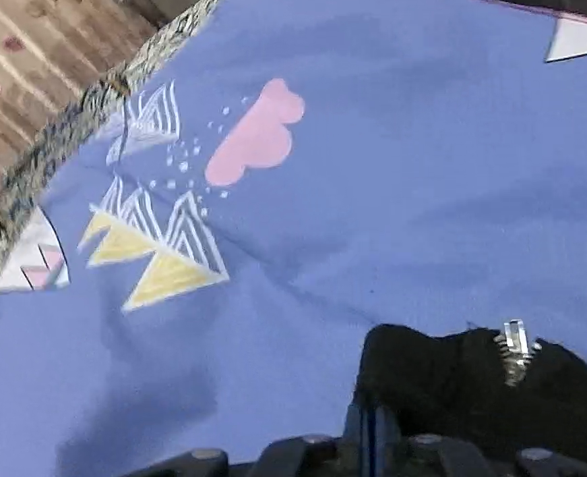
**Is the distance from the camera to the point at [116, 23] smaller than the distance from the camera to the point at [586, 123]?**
No

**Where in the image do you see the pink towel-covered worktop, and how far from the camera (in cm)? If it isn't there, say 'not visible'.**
not visible

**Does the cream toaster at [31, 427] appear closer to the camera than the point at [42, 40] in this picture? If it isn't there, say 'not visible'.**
not visible

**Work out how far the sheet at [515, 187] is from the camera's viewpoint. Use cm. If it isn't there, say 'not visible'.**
20.8 cm

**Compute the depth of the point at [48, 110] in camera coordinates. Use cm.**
113.3 cm

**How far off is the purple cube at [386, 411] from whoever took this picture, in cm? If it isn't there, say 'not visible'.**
not visible

